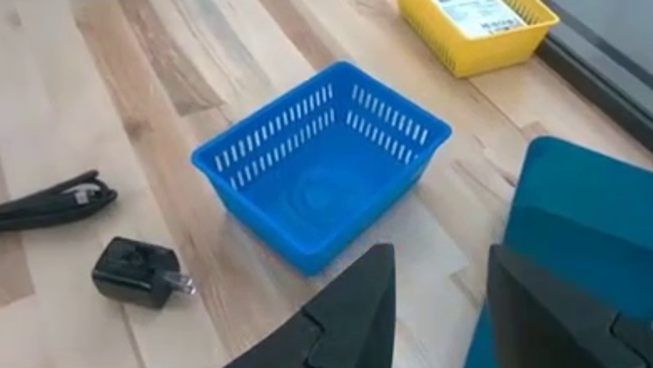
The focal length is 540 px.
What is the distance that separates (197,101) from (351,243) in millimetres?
195

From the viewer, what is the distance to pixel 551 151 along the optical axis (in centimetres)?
38.1

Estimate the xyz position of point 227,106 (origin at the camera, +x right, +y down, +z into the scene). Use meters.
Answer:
(-0.084, -0.068, 0.485)

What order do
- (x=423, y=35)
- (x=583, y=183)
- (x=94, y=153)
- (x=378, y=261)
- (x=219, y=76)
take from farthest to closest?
(x=423, y=35)
(x=219, y=76)
(x=94, y=153)
(x=583, y=183)
(x=378, y=261)

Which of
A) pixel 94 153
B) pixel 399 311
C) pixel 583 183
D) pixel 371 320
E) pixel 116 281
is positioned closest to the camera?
pixel 371 320

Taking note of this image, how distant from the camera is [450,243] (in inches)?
15.71

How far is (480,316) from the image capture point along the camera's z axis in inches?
13.91

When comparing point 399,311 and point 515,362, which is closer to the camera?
point 515,362

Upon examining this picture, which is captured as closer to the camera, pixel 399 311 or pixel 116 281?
pixel 116 281

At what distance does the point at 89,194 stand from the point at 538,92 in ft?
1.322

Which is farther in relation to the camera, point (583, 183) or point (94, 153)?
point (94, 153)

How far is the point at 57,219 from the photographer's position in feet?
1.283

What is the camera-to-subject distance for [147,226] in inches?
15.83

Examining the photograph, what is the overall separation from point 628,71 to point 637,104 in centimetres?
176.3

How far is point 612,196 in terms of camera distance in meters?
0.385

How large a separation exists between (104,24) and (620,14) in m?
2.350

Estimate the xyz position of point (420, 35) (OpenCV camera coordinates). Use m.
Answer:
(0.100, -0.157, 0.565)

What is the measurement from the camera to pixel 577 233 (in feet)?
1.333

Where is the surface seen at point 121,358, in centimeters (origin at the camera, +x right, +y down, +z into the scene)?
(-12.0, 10.4, 34.0)

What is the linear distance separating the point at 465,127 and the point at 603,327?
0.428 m

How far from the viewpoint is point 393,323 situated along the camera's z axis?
9.2 cm

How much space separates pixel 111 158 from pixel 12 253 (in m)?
0.096

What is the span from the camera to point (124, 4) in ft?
1.887
